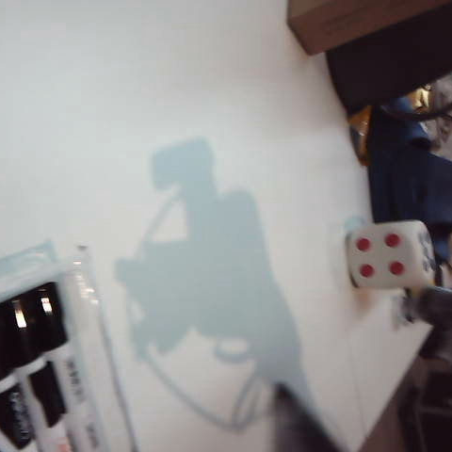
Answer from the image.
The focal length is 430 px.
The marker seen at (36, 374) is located 11.6 cm from the end effector's fingertips.
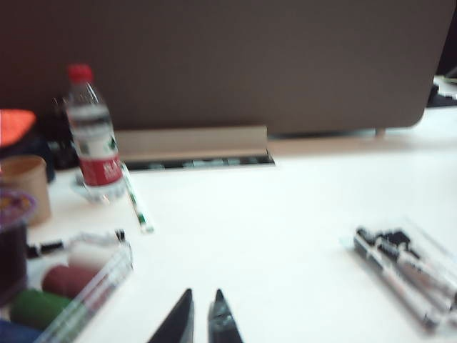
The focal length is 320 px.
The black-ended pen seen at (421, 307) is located 34.7 cm from the end effector's fingertips.
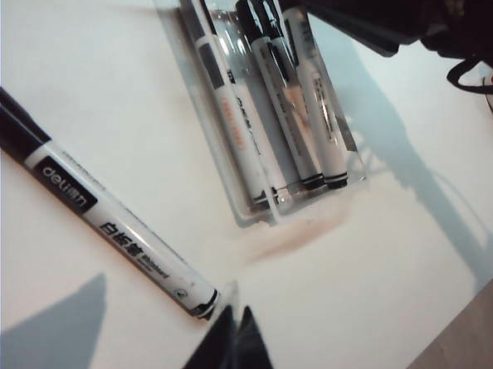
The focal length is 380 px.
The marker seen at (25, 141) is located 12.3 cm from the end effector's fingertips.
